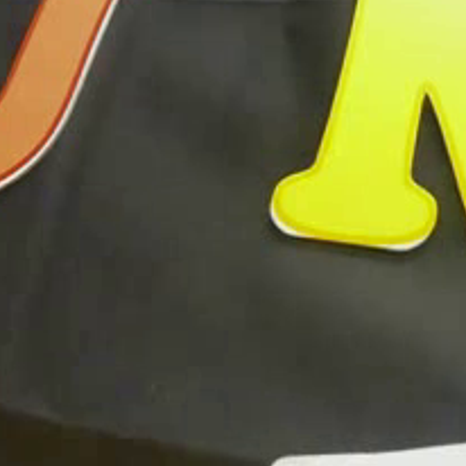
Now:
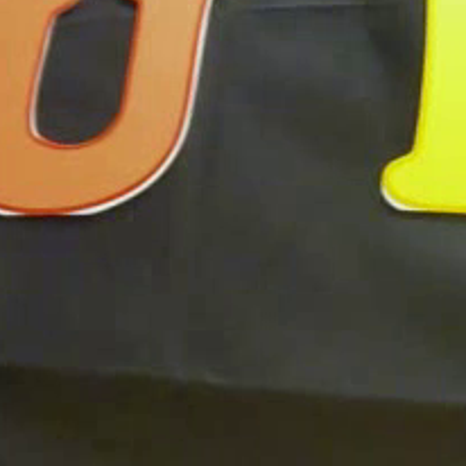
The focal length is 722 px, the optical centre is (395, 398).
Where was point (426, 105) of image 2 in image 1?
[337, 115]
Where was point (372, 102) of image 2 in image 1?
[277, 108]
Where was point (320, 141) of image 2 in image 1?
[211, 147]
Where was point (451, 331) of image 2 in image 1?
[330, 381]
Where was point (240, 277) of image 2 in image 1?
[95, 295]
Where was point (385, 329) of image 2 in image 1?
[252, 372]
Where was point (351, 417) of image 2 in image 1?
out of view
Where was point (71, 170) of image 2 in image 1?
out of view
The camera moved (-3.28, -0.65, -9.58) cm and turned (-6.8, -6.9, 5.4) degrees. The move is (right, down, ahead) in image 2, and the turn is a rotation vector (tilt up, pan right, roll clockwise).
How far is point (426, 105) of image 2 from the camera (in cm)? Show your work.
Same point in image 1: (337, 115)
Lens distortion: too large to triangulate
Depth ≈ 52.2 cm
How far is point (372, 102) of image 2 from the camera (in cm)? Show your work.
Same point in image 1: (277, 108)
Lens distortion: too large to triangulate
Depth ≈ 52.8 cm
